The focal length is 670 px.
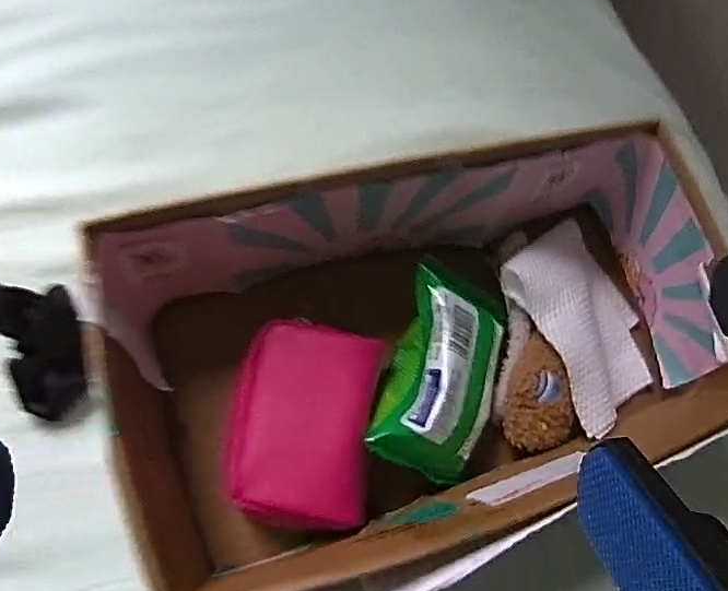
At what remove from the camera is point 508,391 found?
35.3 cm

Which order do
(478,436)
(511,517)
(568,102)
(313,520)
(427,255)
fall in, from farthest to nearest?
1. (568,102)
2. (427,255)
3. (478,436)
4. (313,520)
5. (511,517)

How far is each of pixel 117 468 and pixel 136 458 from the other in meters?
0.018

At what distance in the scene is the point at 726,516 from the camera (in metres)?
0.390

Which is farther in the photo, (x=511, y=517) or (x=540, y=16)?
(x=540, y=16)

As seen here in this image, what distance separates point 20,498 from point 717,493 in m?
0.430

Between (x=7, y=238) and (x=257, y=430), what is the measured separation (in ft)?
0.657

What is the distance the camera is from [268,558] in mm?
311

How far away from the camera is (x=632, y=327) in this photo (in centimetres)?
38.4

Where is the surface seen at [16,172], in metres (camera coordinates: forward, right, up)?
(0.381, -0.218, 0.077)

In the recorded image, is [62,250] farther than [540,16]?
No

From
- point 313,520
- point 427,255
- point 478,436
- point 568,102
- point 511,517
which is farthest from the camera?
point 568,102

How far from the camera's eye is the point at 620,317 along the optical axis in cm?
38.3

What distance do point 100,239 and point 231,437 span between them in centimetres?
12.2

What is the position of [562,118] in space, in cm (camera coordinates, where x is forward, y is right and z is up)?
(47.3, 14.8, 12.9)

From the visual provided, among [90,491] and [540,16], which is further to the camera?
[540,16]

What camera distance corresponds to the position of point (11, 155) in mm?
383

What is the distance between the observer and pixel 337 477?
1.013 feet

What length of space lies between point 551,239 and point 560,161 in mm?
56

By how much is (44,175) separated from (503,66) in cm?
33.5

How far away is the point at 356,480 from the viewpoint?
311 millimetres

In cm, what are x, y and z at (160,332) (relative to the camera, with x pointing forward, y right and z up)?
(35.4, -11.0, -2.1)

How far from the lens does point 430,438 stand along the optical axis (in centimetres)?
32.4
